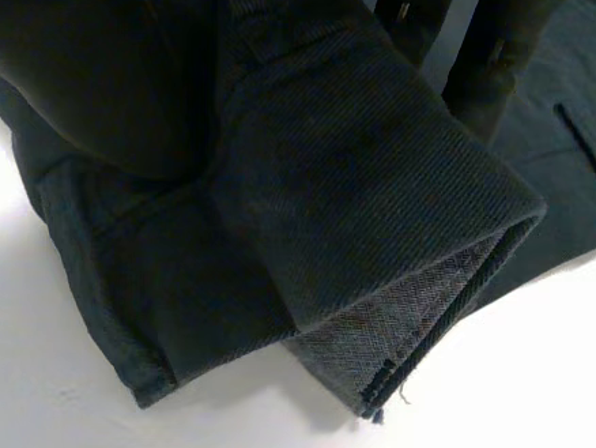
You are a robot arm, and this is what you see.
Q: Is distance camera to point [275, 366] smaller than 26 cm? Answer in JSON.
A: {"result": true}
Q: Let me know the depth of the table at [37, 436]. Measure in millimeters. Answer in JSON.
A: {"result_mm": 117}
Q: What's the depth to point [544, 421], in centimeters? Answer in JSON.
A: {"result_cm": 19.3}
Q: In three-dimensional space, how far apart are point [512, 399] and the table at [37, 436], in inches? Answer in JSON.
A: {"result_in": 6.0}
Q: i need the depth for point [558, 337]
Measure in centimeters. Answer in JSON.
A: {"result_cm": 21.3}
